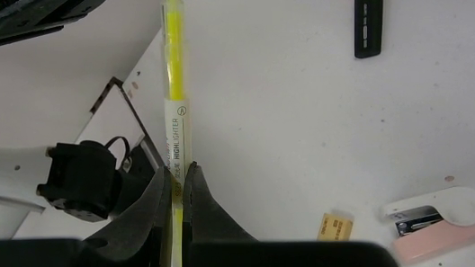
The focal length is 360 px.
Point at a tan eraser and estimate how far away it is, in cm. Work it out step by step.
Pixel: (334, 226)
Opposite edges: (321, 226), (351, 230)
Apparent span = sqrt((351 - 321)^2 + (230 - 226)^2) = 30 px
True span: about 2.4 cm
Depth = focal length * true span / apparent span = 360 * 2.4 / 30 = 28.8 cm
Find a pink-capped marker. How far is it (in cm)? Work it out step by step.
Pixel: (368, 7)
Opposite edges: (354, 8), (382, 8)
Apparent span = 382 - 354 = 28 px
True span: about 2.6 cm
Depth = focal length * true span / apparent span = 360 * 2.6 / 28 = 33.4 cm
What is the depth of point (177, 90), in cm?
13.1
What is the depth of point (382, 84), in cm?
31.9
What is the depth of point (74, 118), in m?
0.750
